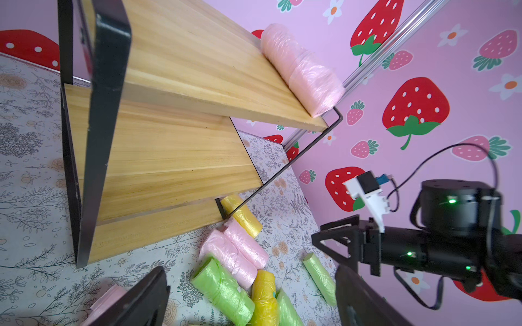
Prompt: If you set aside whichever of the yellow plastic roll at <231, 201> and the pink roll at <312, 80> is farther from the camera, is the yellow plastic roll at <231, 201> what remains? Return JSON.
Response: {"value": "no"}

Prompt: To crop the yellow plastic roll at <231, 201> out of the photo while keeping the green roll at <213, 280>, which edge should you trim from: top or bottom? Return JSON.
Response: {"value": "top"}

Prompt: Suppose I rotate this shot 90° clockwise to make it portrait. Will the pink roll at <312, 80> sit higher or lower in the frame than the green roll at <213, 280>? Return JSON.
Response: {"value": "lower"}

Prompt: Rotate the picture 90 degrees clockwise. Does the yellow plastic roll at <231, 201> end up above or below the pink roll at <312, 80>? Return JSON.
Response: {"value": "above"}

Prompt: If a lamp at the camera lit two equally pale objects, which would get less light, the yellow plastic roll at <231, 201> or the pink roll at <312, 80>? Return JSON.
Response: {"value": "the yellow plastic roll"}

